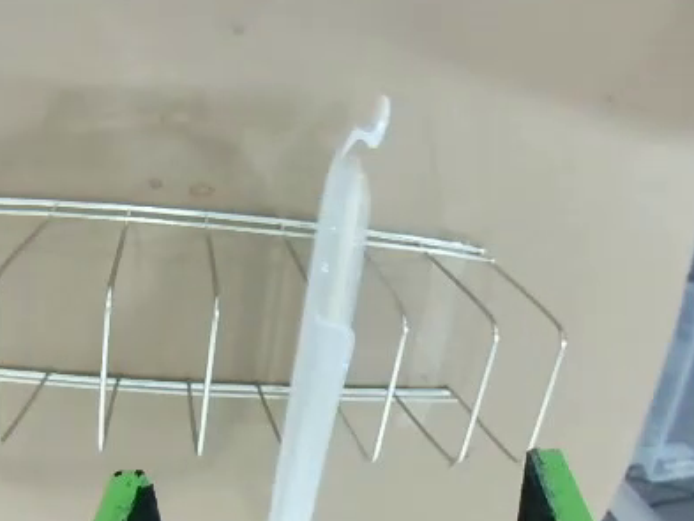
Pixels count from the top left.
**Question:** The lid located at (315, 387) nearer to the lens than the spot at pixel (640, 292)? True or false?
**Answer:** True.

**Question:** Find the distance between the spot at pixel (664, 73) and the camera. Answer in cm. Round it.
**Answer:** Roughly 35 cm.

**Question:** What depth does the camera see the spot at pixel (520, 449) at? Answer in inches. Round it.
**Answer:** Roughly 16 in.

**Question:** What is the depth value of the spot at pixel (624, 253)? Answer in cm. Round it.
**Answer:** Roughly 37 cm.

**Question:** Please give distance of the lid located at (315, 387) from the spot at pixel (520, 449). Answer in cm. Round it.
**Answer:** Roughly 28 cm.

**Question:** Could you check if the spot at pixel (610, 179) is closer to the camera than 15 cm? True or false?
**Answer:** False.

